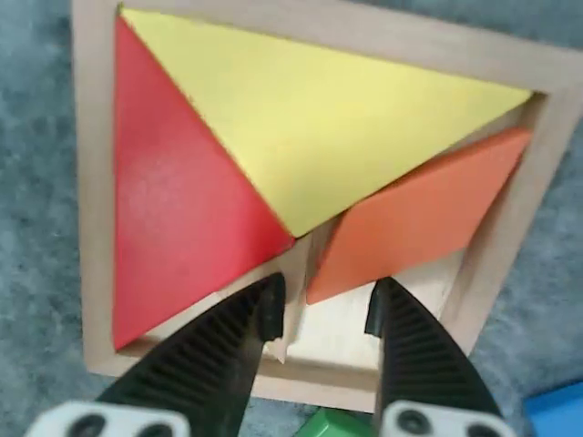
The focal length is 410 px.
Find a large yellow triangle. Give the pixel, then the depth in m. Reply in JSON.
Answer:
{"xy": [319, 127], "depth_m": 0.124}

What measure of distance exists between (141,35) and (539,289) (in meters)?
0.154

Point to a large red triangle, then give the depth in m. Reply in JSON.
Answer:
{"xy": [174, 219], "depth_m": 0.143}

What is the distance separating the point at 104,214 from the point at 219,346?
0.074 meters

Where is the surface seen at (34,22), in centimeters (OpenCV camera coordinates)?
(-7.8, -5.9, 12.8)

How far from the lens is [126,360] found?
0.169 meters

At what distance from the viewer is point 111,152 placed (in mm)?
134

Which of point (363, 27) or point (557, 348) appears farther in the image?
point (557, 348)

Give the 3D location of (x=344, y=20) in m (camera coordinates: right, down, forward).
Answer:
(0.015, -0.051, 0.109)

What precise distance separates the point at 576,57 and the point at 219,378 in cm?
12.1

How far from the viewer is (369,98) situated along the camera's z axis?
119 mm

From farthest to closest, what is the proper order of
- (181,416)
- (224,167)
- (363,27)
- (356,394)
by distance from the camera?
(356,394), (224,167), (363,27), (181,416)

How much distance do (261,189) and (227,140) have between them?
0.019 metres

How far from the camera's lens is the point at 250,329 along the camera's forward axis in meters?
0.105

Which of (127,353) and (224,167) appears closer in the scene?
(224,167)

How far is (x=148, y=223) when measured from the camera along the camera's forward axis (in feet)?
0.474

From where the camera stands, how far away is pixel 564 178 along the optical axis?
0.130 metres

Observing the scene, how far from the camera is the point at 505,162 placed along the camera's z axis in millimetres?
123

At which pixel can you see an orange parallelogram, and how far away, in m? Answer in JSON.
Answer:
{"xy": [419, 219], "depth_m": 0.132}

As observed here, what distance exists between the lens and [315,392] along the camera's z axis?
0.166 m
